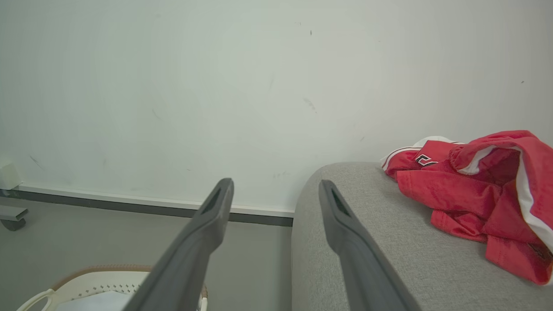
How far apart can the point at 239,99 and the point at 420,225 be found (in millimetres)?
488

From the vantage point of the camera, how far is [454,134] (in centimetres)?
58.3

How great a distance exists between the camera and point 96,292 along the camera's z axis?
421mm

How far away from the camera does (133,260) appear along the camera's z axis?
0.595 m

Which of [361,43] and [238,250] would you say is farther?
[238,250]

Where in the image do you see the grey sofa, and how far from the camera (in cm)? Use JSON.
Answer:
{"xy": [449, 275], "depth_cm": 21.9}

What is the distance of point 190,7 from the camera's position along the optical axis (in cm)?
50.7

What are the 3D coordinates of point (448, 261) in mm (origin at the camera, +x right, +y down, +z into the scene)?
(199, 122, 233)

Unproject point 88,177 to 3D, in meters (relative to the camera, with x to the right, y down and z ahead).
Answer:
(-0.640, 0.074, 0.721)

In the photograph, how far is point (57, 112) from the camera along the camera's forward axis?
628mm

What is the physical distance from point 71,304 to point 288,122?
24.40 inches

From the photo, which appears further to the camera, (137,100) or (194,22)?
(137,100)

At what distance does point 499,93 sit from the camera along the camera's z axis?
531 mm

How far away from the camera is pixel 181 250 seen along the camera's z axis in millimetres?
67

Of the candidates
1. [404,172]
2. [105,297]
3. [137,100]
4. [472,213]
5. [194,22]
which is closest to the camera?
[472,213]

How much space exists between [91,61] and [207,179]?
0.433 meters

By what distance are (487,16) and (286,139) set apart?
21.22 inches

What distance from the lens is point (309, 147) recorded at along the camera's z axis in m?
0.631
